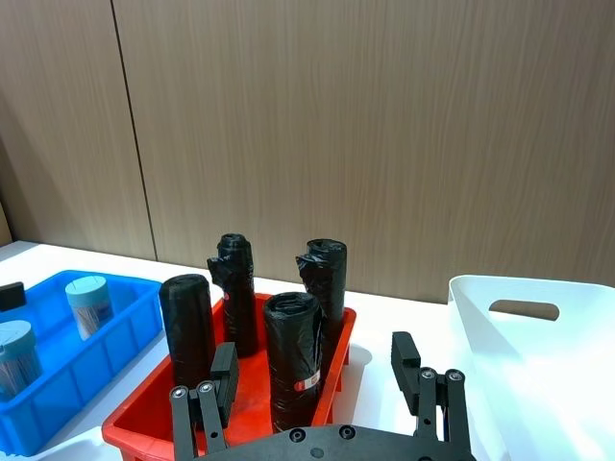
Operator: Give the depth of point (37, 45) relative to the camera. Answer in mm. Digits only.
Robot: 663
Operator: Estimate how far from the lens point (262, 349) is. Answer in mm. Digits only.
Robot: 498
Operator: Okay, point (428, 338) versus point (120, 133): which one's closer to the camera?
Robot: point (428, 338)
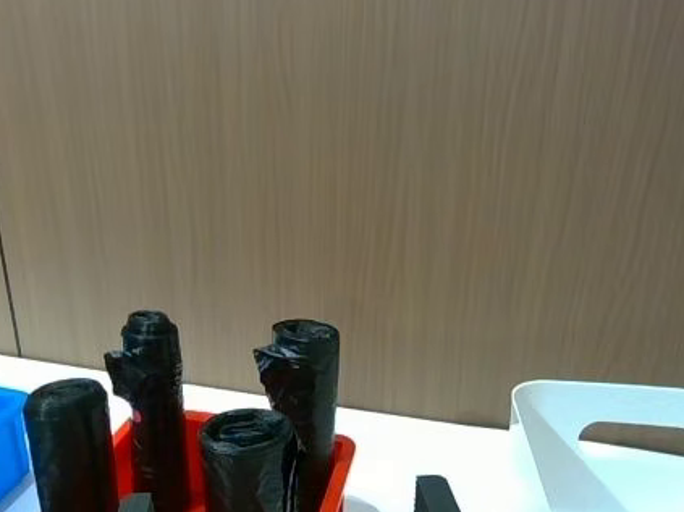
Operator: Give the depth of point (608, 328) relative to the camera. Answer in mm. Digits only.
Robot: 560
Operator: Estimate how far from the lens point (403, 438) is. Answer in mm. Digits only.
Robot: 592
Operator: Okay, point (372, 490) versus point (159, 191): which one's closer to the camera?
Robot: point (372, 490)
